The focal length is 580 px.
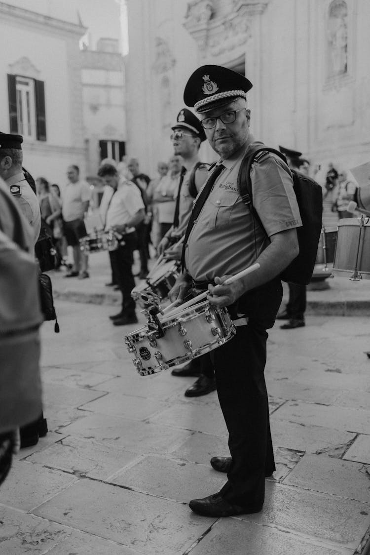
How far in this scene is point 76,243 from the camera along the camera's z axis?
32.3 feet

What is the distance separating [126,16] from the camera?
19.4m

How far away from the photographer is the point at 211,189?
2584 millimetres

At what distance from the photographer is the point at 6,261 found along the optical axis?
1124 millimetres

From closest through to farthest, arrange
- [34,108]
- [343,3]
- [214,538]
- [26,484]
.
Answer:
[214,538] → [26,484] → [343,3] → [34,108]

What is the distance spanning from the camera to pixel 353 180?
1166 cm

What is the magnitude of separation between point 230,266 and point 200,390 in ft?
6.12

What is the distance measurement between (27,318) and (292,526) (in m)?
1.73

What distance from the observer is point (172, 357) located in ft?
7.86

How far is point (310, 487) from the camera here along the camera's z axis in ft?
8.95

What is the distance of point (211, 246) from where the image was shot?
247cm

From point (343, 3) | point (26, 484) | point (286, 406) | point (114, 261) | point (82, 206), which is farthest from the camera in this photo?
point (343, 3)

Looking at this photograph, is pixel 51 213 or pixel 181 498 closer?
pixel 181 498

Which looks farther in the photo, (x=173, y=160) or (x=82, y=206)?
(x=82, y=206)

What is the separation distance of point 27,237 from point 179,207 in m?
3.36

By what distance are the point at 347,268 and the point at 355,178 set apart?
0.54 meters

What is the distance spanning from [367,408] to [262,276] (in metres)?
1.89

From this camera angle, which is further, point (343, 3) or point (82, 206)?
point (343, 3)

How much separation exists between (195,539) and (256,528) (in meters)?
0.26

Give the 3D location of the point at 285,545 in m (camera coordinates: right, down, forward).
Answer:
(0.39, 1.05, 2.27)

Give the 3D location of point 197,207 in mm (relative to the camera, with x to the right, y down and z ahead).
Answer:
(55, -318, 2629)

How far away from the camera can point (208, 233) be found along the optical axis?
8.13 ft

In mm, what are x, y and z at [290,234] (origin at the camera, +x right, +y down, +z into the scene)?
(418, -171, 2295)
